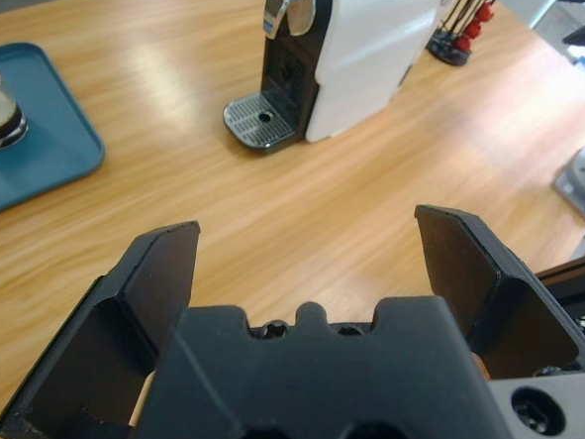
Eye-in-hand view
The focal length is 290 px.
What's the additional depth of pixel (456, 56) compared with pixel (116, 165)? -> Pixel (456, 56) is farther by 245 mm.
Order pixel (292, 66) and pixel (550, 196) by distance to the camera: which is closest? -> Pixel (292, 66) is nearer the lens.
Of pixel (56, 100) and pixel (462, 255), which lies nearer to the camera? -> Should be pixel (462, 255).
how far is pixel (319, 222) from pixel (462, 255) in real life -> Estimated: 292 mm.
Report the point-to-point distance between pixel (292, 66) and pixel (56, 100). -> It's about 297 mm.
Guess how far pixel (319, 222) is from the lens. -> 382 mm, roughly.
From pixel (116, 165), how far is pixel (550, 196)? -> Looks like 678 mm.
